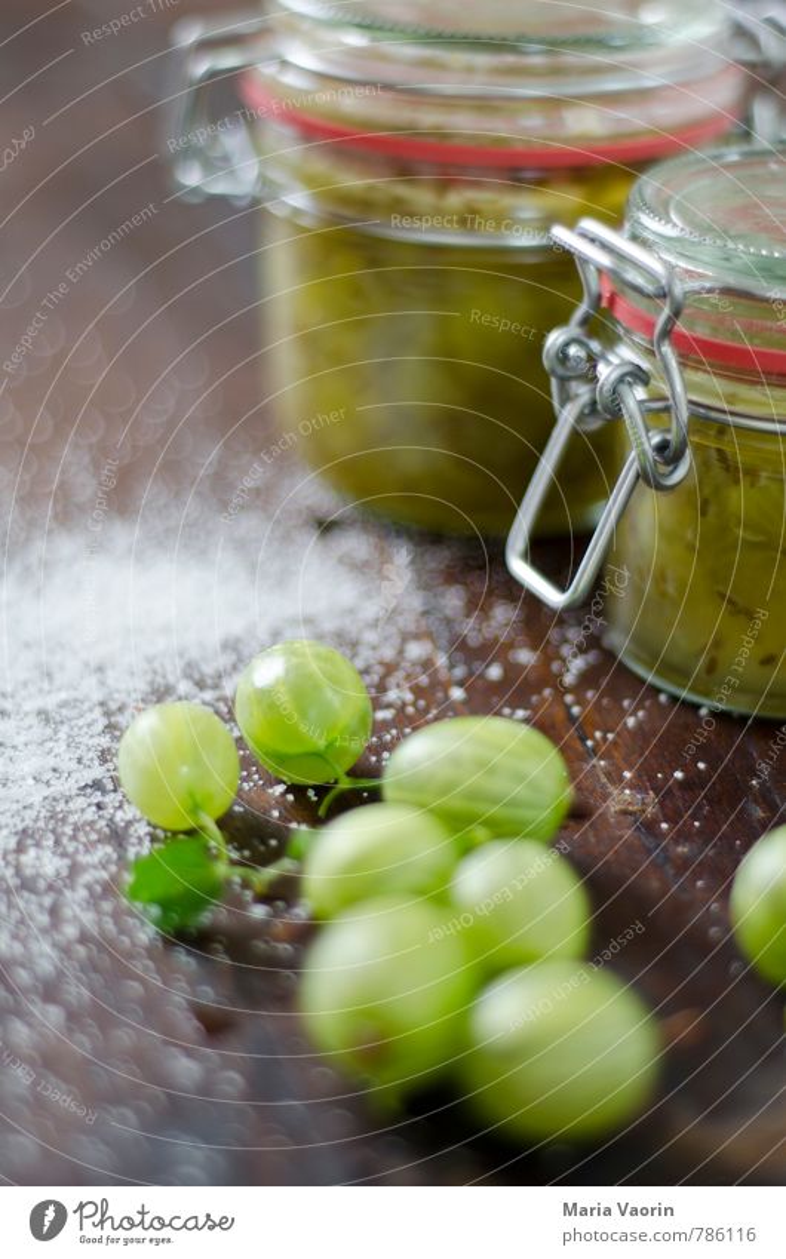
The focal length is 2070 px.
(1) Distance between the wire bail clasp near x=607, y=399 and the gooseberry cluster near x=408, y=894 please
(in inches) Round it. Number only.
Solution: 3
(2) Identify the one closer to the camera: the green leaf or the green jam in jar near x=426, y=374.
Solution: green leaf
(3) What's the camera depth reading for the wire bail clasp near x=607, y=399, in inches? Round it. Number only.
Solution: 11
